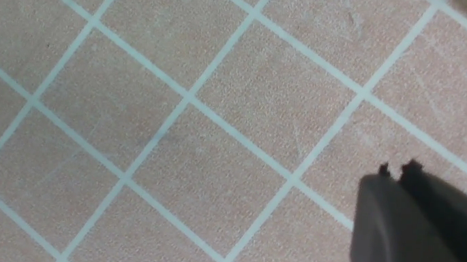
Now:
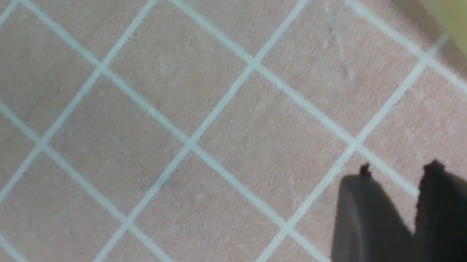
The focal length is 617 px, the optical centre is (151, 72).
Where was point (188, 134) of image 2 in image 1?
[186, 87]
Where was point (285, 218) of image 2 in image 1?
[290, 170]
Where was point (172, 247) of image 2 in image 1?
[170, 205]
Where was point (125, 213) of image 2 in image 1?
[123, 168]
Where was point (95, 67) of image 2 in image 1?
[87, 21]
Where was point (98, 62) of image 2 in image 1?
[89, 15]
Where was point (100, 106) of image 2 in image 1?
[93, 61]
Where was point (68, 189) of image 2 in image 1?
[62, 148]
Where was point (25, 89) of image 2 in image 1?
[14, 45]
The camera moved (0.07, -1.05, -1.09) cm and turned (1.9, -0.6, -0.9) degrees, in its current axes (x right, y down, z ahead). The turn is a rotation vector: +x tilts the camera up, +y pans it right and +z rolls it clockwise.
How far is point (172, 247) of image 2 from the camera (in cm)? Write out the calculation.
Match in image 1: (170, 205)
Lens distortion: small
Without the rotation = (170, 205) rotated by (-1.9, 0.6, 0.9) degrees = (174, 227)
Shift in y = 227 - 247 = -20 px
Pixels from centre = 227 - 72 = 155 px
Depth = (focal length × move down - pixels from centre × move ahead) / shift = (617 × (-1.05) - 155 × (-1.09)) / (-20) = (-647.85 - (-168.95)) / (-20) = -478.9 / (-20) = 23.9 cm
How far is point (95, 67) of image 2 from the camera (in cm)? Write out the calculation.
Match in image 1: (87, 21)
Lens distortion: small
Without the rotation = (87, 21) rotated by (-1.9, 0.6, 0.9) degrees = (94, 41)
Shift in y = 41 - 67 = -26 px
Pixels from centre = 41 - 72 = -31 px
Depth = (focal length × move down - pixels from centre × move ahead) / shift = (617 × (-1.05) - (-31) × (-1.09)) / (-26) = (-647.85 - 33.79) / (-26) = -681.64 / (-26) = 26.2 cm
